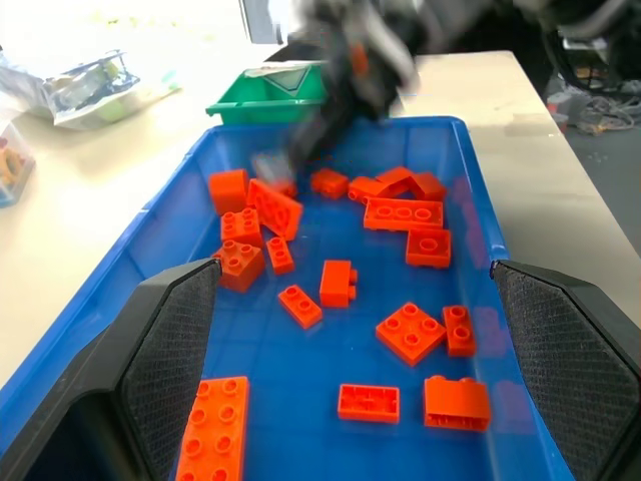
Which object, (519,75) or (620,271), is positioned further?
(519,75)

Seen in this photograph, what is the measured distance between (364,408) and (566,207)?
25.3 centimetres

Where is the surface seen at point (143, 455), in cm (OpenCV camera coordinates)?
(-2.7, 3.3, 6.1)

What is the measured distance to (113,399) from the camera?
0.055 meters

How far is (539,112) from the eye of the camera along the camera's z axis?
1.576 ft

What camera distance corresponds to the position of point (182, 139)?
20.44 inches

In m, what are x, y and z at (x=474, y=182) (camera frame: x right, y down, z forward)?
(0.104, -0.042, 0.262)

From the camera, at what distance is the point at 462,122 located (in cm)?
33.2

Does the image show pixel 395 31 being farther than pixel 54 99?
No

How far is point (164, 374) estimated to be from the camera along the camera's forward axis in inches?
2.67

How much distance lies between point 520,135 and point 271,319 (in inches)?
13.94

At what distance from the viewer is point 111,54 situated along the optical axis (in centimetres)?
57.9

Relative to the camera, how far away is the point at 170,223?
0.955ft

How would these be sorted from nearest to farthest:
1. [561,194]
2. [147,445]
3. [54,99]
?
[147,445] → [561,194] → [54,99]

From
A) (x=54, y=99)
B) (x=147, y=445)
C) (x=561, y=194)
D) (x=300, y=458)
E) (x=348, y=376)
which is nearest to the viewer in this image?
(x=147, y=445)

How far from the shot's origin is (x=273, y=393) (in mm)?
222

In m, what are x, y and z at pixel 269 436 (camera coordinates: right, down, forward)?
(-0.025, 0.100, 0.205)

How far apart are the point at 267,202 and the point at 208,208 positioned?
0.200ft

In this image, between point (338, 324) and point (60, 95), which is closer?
point (338, 324)

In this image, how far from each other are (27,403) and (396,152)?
0.309m

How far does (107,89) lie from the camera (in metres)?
0.569

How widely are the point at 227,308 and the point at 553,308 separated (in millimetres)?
227
